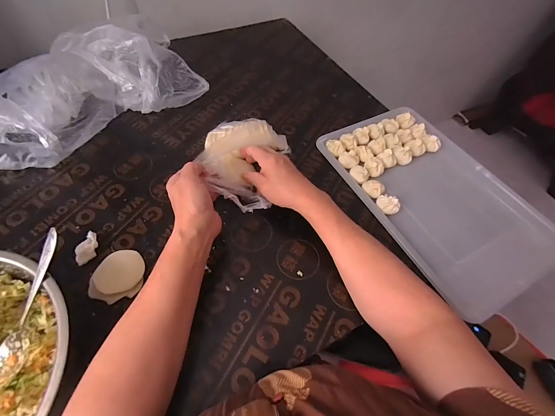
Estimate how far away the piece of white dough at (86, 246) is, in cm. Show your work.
Edge pixels: (96, 235), (75, 260)
True size ≈ 4.7 cm
Apparent size = √((96 − 75)² + (260 − 235)²) = 33 px
Focal length ≈ 270 px
Distance = focal length × true size / apparent size = 270 × 4.7 / 33 = 38.5 cm
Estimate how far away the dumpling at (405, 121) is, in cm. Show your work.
Edge pixels: (399, 126), (415, 118)
True size ≈ 3.6 cm
Apparent size = √((415 − 399)² + (126 − 118)²) = 18 px
Distance = focal length × true size / apparent size = 270 × 3.6 / 18 = 54.0 cm
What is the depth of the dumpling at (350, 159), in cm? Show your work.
Edge pixels: (341, 164), (356, 155)
True size ≈ 3.1 cm
Apparent size = √((356 − 341)² + (164 − 155)²) = 17 px
Distance = focal length × true size / apparent size = 270 × 3.1 / 17 = 49.2 cm
